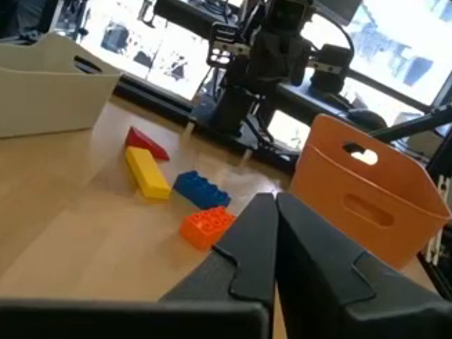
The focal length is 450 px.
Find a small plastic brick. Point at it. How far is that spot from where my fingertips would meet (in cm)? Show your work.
Where the fingertips would meet: at (269, 215), depth ≈ 11.0 cm
Small plastic brick: at (201, 193), depth ≈ 54.5 cm
Forward = object depth - fingertip depth = 54.5 - 11.0 = 43.5 cm
Right of the fingertips ≈ -4.3 cm
Down from the fingertips ≈ 4.9 cm
Total distance = √(forward² + right² + down²) = √(43.5² + (-4.3)² + 4.9²) = 44.0 cm
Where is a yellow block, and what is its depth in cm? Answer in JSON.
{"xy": [155, 187], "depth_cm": 51.2}
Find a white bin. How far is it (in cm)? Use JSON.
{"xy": [13, 90], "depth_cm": 46.6}
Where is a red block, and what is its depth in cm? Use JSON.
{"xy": [136, 140], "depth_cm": 60.2}
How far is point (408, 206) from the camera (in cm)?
49.0
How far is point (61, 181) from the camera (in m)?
0.472
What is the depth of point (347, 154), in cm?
75.7
